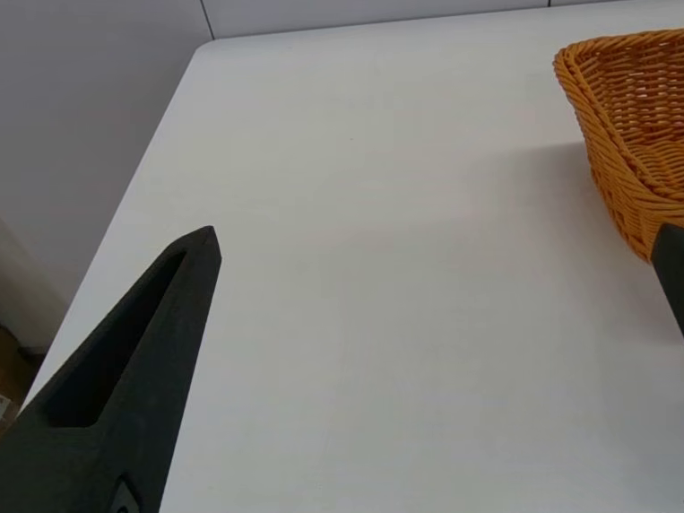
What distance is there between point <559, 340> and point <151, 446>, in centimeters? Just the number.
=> 29.7
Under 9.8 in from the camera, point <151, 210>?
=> No
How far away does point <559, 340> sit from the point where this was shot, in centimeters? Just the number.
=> 33.5
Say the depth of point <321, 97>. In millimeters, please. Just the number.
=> 574
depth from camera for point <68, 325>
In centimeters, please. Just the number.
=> 39.8
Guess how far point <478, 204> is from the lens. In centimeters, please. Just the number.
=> 43.2
